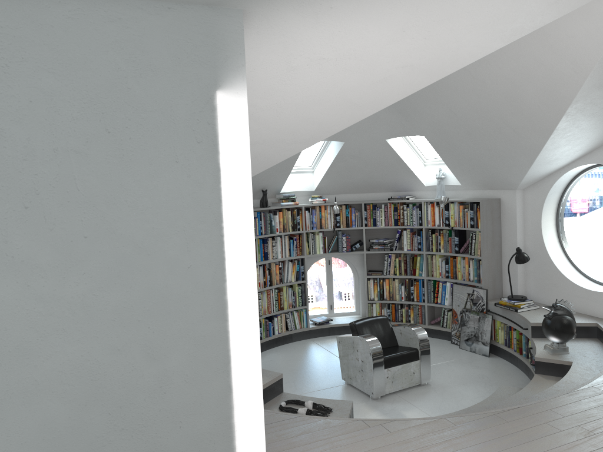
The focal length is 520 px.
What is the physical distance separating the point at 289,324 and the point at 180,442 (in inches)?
209

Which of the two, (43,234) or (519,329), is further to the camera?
(519,329)

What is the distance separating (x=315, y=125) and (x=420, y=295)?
4647mm

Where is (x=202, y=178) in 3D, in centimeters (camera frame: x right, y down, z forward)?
(-48, -16, 256)

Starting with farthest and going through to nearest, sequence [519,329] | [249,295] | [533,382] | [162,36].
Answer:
[519,329]
[533,382]
[249,295]
[162,36]

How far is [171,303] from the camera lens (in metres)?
2.52

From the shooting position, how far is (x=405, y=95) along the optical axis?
380 centimetres

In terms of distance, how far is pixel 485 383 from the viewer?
19.7ft

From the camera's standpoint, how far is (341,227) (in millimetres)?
8058

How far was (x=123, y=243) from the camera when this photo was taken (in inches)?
95.4

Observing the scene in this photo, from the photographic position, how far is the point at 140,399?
8.14 feet

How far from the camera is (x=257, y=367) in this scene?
8.89 feet

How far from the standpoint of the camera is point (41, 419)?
2.31m

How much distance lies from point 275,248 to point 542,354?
382 cm

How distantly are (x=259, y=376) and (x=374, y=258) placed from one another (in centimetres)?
577

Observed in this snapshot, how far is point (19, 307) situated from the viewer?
226cm

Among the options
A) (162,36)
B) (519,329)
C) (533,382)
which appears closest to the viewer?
(162,36)

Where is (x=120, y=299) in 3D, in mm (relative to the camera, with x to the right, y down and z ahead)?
(-842, 417, 2428)

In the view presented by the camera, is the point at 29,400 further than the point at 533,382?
No

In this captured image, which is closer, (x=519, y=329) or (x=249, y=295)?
(x=249, y=295)

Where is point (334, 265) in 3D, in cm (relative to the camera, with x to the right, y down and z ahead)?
(219, 367, 3493)

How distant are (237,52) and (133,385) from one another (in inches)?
66.7

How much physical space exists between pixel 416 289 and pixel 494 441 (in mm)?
4522
